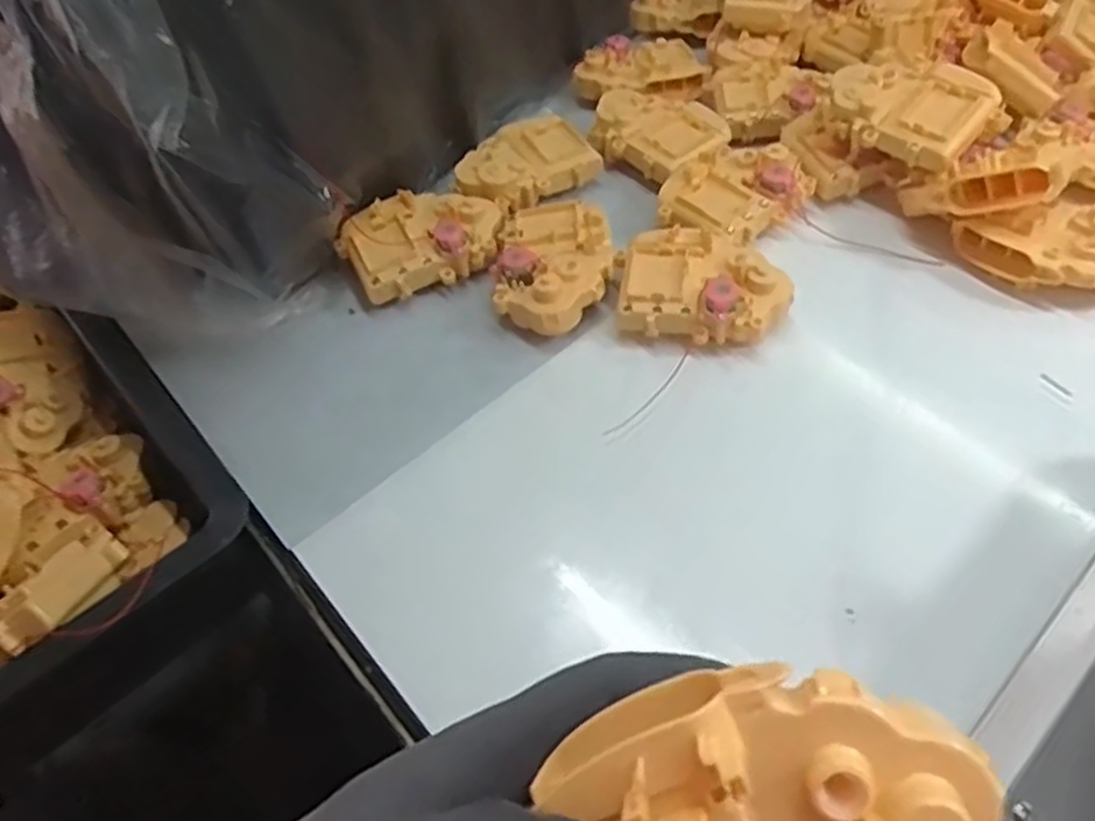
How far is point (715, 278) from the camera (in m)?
0.459
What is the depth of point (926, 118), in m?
0.500
